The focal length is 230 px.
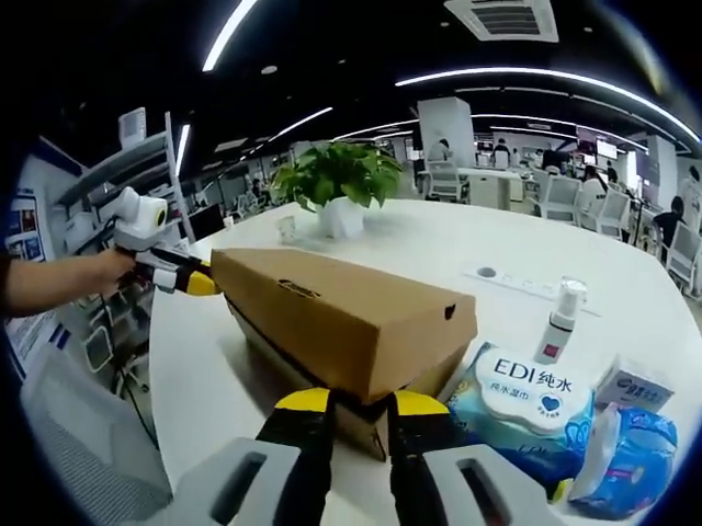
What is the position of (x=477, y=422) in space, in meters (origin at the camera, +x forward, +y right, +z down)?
(0.133, 0.085, 0.105)

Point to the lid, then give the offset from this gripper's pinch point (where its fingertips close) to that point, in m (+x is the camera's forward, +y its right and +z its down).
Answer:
(340, 307), offset (-0.021, -0.021, -0.043)

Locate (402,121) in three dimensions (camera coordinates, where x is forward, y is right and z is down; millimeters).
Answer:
(4694, 979, -3978)

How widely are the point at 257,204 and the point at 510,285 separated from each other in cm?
559.8

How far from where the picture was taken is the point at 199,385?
25.0 cm

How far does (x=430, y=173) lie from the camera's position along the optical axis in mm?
2903

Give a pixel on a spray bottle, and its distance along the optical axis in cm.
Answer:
[559, 320], 15.3 cm

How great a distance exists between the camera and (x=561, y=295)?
0.508 ft

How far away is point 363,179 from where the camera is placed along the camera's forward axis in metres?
0.605

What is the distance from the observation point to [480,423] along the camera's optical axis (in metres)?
0.131

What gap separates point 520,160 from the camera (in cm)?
417.4

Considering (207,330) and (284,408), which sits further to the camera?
(207,330)

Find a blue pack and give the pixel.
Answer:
[631,449]

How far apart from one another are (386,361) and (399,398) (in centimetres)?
1.9

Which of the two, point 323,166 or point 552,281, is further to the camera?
point 323,166

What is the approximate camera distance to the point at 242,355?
303mm

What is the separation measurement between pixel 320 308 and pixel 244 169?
7.017m

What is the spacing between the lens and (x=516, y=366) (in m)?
0.154

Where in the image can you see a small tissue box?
(627, 384)

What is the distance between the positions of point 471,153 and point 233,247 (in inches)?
212.18

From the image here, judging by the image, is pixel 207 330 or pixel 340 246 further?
pixel 340 246
